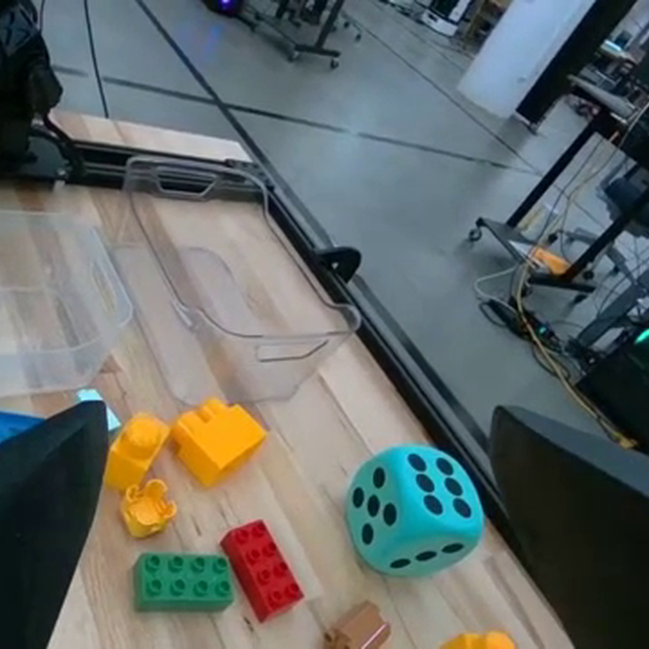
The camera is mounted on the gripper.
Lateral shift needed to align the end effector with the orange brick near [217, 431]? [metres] About 0.035 m to the left.
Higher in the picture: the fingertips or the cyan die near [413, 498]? The fingertips are higher in the picture.
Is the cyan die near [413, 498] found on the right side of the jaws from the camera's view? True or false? True.
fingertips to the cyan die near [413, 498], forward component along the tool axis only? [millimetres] Estimated 282 mm.
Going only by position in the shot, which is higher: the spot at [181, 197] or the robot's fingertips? The spot at [181, 197] is higher in the shot.
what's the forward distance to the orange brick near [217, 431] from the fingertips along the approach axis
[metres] 0.329 m or so.
